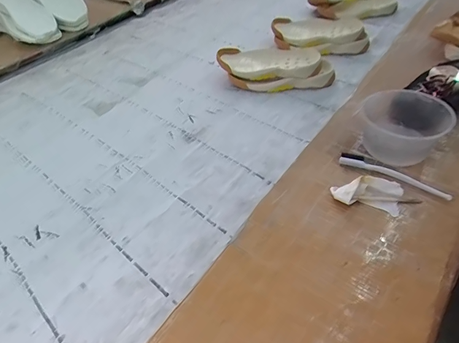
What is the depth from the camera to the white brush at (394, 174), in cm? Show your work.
Edges: (339, 157), (452, 196)
Physical span across the view ≈ 19.1 cm
Apparent span = √((452 - 339)² + (196 - 157)²) = 120 px
Focal length ≈ 340 px
Depth = focal length × physical span / apparent span = 340 × 19.1 / 120 = 54.1 cm
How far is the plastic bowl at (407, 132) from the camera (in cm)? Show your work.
Edges: (360, 121), (456, 121)
Physical span across the view ≈ 16.5 cm
Apparent span = 456 - 360 = 96 px
Depth = focal length × physical span / apparent span = 340 × 16.5 / 96 = 58.4 cm
